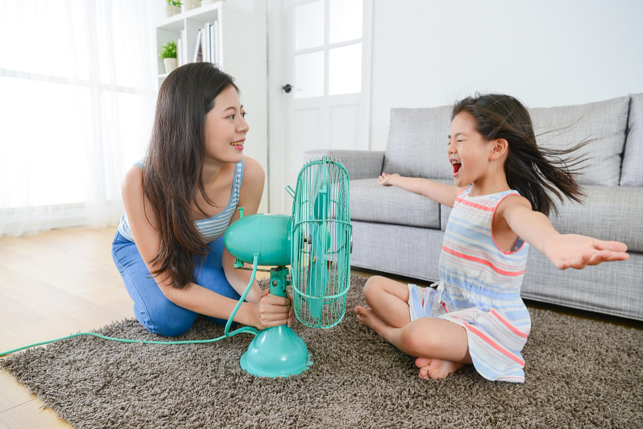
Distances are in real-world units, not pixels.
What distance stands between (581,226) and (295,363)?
1.20m

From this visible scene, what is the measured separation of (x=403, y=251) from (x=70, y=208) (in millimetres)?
2832

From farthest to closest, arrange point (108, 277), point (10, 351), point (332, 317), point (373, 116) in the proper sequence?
point (373, 116) → point (108, 277) → point (10, 351) → point (332, 317)

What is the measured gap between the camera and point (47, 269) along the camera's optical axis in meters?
2.21

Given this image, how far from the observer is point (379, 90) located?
11.0 ft

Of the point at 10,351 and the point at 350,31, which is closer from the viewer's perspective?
the point at 10,351

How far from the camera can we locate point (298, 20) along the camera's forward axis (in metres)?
3.83

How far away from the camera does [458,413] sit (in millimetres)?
957

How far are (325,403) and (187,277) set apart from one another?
54 cm

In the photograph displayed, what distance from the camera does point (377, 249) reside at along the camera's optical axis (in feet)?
6.97

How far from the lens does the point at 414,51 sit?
311cm

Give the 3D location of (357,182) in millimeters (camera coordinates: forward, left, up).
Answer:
(2240, -194, 169)

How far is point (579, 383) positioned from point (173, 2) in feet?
12.8

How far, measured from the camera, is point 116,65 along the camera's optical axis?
3580 mm

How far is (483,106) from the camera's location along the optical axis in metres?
1.21

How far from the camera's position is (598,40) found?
7.88 ft

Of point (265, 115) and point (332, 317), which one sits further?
point (265, 115)

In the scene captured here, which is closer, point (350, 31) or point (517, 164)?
point (517, 164)

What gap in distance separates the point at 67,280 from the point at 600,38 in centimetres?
313

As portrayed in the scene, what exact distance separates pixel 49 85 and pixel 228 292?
2.74 metres

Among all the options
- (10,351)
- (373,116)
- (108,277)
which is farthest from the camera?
(373,116)

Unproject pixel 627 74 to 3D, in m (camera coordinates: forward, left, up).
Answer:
(2.33, -1.71, 0.78)

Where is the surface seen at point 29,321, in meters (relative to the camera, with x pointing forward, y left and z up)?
(1.52, 1.06, -0.39)
